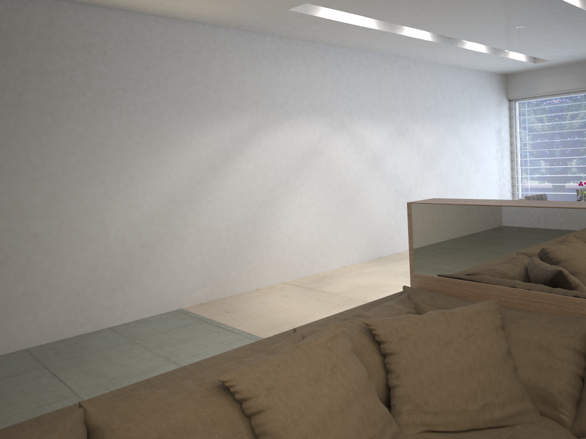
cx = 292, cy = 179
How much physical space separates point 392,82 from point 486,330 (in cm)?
511

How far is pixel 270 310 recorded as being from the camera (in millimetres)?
4186

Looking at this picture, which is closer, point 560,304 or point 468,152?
point 560,304

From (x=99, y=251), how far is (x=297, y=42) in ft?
9.47

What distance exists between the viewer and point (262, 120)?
4996 millimetres

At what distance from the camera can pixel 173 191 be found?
434 centimetres

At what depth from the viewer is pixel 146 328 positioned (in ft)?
12.7

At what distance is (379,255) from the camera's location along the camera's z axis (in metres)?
6.19

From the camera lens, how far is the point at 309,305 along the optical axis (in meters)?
4.28

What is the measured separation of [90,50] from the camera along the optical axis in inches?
153

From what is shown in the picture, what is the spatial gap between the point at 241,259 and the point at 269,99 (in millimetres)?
1606

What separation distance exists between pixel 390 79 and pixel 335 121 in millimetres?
1186

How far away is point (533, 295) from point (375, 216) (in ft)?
13.9

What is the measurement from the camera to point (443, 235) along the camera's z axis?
7.12 feet

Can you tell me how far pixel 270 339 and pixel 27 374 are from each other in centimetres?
219

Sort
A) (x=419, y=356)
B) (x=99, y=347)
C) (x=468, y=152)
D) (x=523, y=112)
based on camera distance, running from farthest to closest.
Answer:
(x=523, y=112) → (x=468, y=152) → (x=99, y=347) → (x=419, y=356)

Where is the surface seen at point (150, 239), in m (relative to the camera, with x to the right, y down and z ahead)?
(-1.18, 0.50, 4.20)

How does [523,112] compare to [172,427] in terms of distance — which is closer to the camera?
[172,427]

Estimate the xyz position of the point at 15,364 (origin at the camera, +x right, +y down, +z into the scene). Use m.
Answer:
(-1.79, 1.20, 3.28)

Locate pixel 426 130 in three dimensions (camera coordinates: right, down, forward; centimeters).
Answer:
(181, -68, 688)

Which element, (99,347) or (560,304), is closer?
(560,304)

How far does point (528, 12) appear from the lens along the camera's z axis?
470 cm

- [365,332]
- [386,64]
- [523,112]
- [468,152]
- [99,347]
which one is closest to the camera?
[365,332]
